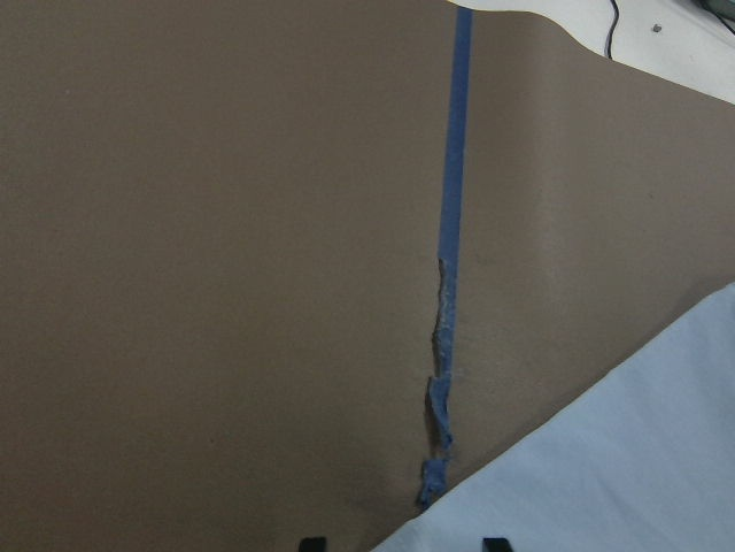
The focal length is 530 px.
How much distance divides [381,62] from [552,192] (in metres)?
0.12

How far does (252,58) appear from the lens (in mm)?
276

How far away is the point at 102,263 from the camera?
0.20m

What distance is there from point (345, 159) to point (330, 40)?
0.278ft

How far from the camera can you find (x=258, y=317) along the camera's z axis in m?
0.21

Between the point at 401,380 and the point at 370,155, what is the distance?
11.5 centimetres

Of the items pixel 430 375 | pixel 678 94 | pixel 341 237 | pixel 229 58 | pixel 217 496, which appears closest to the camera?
pixel 217 496

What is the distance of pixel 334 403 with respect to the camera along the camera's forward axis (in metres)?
0.20

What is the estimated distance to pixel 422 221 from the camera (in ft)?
0.83

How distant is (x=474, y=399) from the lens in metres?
0.22

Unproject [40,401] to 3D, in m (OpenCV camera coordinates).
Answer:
(-0.108, 0.040, 0.175)

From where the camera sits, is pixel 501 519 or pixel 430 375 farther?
pixel 430 375

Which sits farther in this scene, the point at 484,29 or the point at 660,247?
the point at 484,29

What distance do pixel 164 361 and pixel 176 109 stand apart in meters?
0.12

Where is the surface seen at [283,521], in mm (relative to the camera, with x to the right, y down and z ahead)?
(-28, 80, 177)

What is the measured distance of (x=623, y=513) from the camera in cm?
21.0

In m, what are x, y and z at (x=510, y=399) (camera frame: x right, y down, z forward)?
(0.059, 0.050, 0.222)

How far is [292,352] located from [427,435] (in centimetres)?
6.1

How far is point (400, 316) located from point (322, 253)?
0.04 metres

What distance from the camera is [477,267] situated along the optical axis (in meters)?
0.25

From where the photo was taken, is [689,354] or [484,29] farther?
[484,29]

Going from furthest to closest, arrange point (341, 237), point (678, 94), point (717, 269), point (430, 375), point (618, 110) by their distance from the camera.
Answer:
point (678, 94) → point (618, 110) → point (717, 269) → point (341, 237) → point (430, 375)

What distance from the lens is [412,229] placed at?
0.823ft
